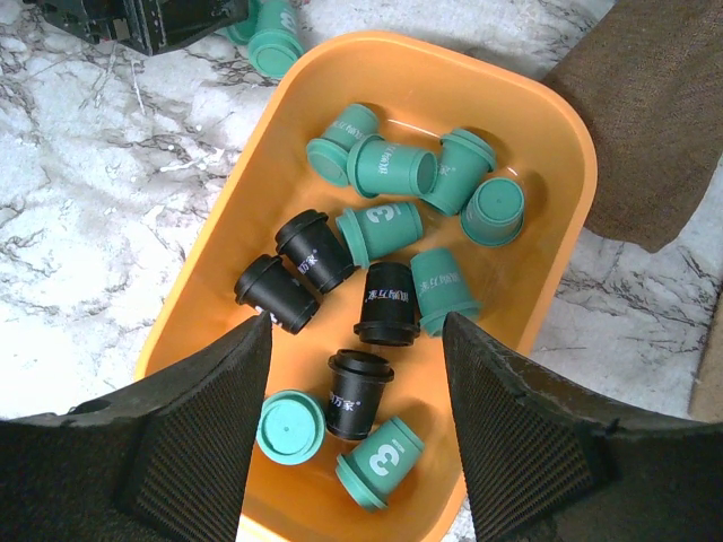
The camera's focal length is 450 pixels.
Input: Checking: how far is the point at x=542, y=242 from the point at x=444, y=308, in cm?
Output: That's roughly 6.2 cm.
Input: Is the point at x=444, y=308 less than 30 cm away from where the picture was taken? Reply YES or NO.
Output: YES
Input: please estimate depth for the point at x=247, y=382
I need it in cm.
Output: Maybe 11.6 cm.
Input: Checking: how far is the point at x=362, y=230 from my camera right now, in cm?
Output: Maybe 24.3 cm.
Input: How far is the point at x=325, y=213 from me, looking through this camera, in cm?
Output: Depth: 27.9 cm.
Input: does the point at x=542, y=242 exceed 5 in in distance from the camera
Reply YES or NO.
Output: YES
